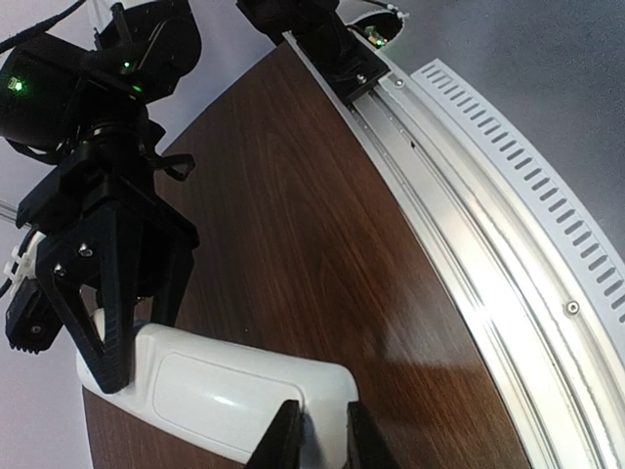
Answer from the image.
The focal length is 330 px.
<question>Work out how far the spot at pixel (97, 317) is from the camera's viewpoint. A rough figure will do.</question>
<answer>5 inches</answer>
<question>Which is the closer of the two, the spot at pixel (262, 55) or the spot at pixel (308, 427)?</question>
<answer>the spot at pixel (308, 427)</answer>
<question>So is the spot at pixel (101, 37) further from the camera than 3 inches, would you say? Answer yes or no.</question>
<answer>yes</answer>
<question>What's the z-distance of the spot at pixel (396, 394) from the camera? A rough figure will do.</question>
<answer>9 inches</answer>
<question>The spot at pixel (212, 354): more than 10 inches from the lens or not? Answer yes or no.</question>
<answer>no</answer>
<question>For the log: distance between the spot at pixel (396, 394) and the spot at pixel (97, 317)? A rough figure will do.</question>
<answer>8 inches</answer>
<question>I'm checking: the spot at pixel (491, 366) further than 20 inches from the camera? Answer yes or no.</question>
<answer>no</answer>
